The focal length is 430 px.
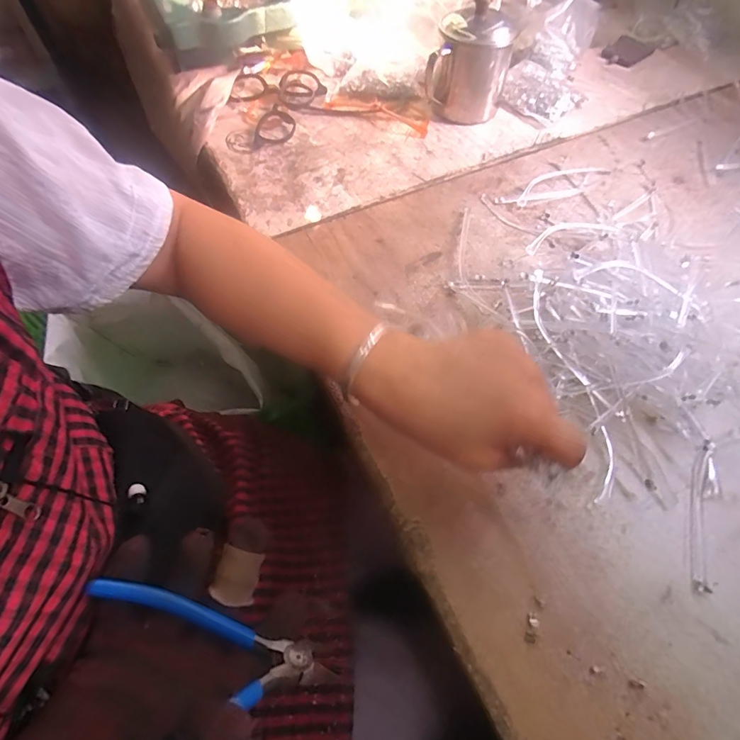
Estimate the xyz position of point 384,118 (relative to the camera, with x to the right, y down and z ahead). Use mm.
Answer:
(20, -351, 597)

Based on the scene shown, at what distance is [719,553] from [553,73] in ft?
2.195

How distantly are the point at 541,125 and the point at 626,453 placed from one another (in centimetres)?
48.8

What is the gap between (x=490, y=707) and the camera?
270 millimetres

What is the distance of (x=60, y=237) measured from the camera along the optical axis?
0.814ft

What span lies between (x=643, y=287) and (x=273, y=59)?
62.7 centimetres

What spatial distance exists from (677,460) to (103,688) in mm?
426

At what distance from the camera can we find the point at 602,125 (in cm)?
62.2

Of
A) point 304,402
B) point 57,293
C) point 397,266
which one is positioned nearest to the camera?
point 57,293

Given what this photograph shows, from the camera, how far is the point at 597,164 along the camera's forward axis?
22.29 inches

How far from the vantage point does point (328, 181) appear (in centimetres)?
52.9

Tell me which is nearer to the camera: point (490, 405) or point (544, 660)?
point (490, 405)

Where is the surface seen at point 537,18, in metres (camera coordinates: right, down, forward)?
(0.272, -0.572, 0.697)

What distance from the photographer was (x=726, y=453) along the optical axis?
0.360 m

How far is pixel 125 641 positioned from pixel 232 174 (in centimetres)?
48.5

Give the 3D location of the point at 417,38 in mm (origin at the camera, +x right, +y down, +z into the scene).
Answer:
(78, -547, 708)

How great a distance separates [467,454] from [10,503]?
0.786 ft

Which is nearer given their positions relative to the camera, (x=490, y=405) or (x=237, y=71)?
(x=490, y=405)

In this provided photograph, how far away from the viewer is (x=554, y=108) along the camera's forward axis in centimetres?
61.6

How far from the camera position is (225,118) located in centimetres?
58.5

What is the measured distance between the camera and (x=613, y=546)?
320mm

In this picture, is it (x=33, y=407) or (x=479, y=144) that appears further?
(x=479, y=144)

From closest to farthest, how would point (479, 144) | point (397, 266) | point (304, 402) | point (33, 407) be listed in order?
1. point (33, 407)
2. point (397, 266)
3. point (479, 144)
4. point (304, 402)
